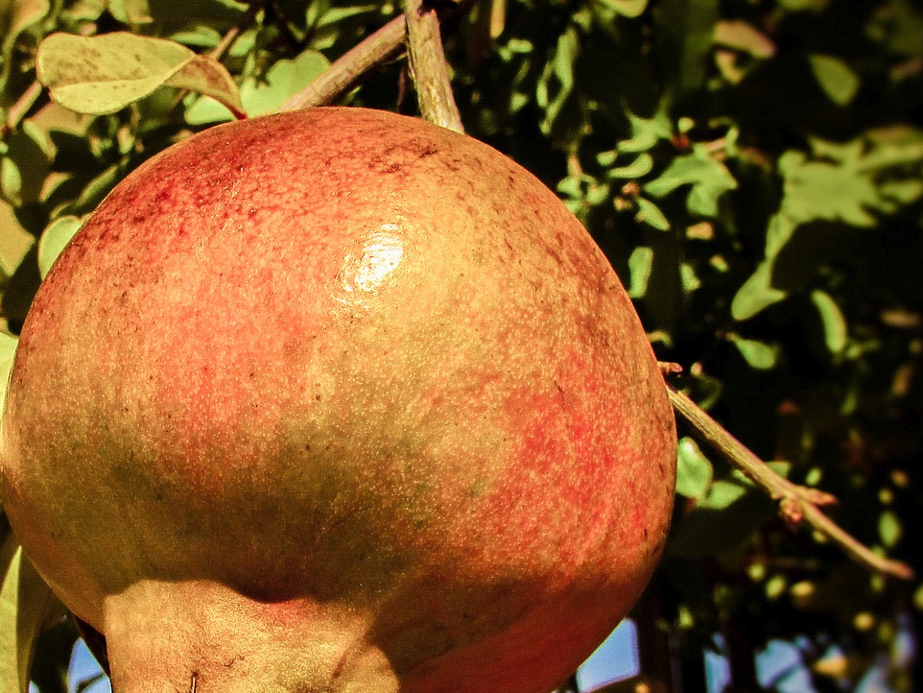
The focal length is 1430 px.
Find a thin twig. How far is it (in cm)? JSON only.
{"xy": [784, 489], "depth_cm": 21.9}
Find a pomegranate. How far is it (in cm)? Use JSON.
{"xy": [326, 483], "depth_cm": 17.1}
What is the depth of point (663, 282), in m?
0.255
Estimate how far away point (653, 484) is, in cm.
18.5
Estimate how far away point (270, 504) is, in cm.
17.2
